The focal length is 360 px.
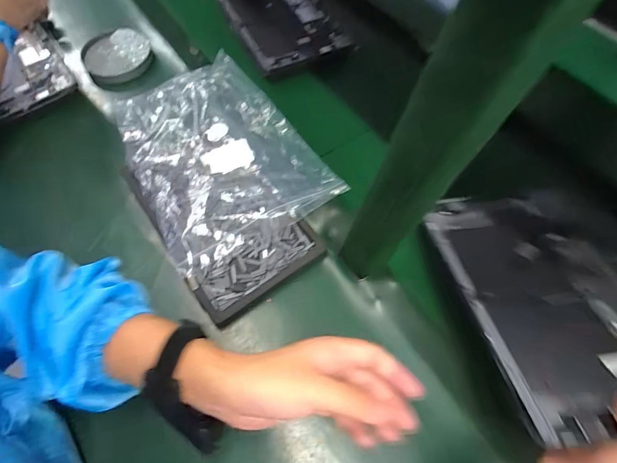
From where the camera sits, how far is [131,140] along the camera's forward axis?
488mm

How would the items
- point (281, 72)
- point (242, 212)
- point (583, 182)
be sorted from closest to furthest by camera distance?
point (242, 212) < point (583, 182) < point (281, 72)

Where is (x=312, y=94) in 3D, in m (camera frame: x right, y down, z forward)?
(0.004, -0.221, 0.581)

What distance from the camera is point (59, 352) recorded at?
26.0 cm

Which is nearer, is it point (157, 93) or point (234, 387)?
point (234, 387)

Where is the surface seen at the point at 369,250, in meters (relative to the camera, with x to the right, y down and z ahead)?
(0.057, 0.018, 0.371)

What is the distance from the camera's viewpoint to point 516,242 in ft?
1.397

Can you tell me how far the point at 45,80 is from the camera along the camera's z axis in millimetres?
495

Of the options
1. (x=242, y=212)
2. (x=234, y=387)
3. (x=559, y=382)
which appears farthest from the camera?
(x=242, y=212)

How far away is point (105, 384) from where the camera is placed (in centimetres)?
29.6

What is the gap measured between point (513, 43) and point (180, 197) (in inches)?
14.46

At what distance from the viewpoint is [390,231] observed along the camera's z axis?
0.344 m

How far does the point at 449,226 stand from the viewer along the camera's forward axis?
444mm

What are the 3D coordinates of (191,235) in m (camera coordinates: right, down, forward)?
(-0.138, 0.004, 0.409)

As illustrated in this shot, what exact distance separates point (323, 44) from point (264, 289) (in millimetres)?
432

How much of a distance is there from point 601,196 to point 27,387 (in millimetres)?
629

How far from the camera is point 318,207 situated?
460 millimetres

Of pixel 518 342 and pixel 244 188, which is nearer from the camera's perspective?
pixel 518 342

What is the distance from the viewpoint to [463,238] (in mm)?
432

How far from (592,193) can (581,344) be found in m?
0.209

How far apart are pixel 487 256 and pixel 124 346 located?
0.367m

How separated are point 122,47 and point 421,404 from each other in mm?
656

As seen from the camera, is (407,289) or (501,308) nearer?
(501,308)
